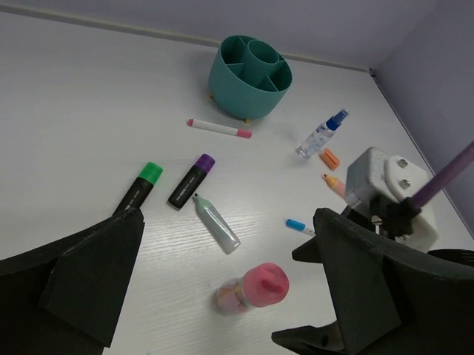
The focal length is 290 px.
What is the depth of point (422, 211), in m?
0.156
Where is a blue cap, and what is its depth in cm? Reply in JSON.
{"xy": [333, 123], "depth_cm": 51.3}
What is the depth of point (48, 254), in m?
0.086
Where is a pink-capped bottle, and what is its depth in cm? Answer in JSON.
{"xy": [264, 286], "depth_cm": 28.5}
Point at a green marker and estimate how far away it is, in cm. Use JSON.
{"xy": [149, 177], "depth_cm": 41.4}
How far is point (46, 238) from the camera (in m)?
0.341
